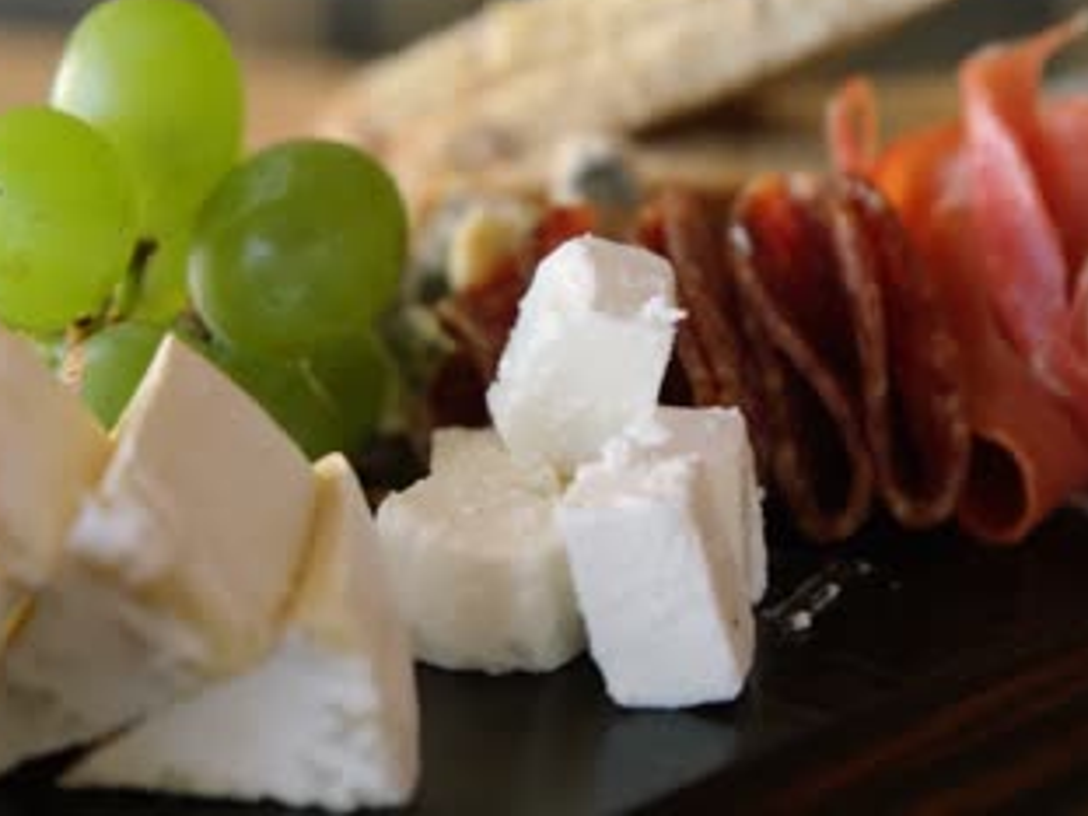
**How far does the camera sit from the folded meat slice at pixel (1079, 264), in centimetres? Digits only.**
45.2

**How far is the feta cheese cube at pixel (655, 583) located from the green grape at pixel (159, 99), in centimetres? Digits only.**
9.0

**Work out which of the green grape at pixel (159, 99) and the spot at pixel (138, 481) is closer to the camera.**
spot at pixel (138, 481)

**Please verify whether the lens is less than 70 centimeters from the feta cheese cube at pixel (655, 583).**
Yes

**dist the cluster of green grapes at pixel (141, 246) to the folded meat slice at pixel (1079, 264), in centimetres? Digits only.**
11.1

